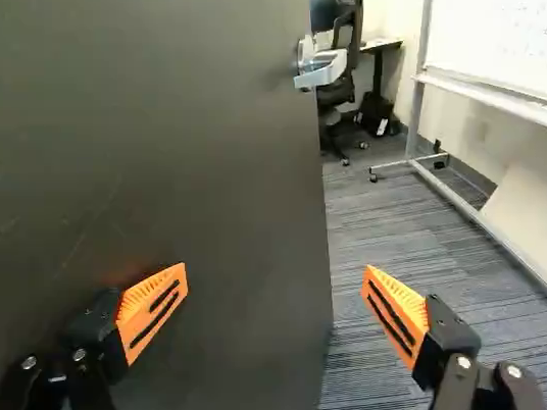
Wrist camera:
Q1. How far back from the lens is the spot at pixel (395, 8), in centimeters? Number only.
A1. 218.9

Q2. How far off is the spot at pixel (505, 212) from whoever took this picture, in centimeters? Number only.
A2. 118.9

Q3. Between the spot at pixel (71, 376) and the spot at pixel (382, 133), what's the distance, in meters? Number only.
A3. 2.695

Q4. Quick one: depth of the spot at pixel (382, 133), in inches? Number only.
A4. 95.1

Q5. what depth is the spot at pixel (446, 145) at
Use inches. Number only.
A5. 71.9

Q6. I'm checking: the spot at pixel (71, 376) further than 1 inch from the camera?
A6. yes

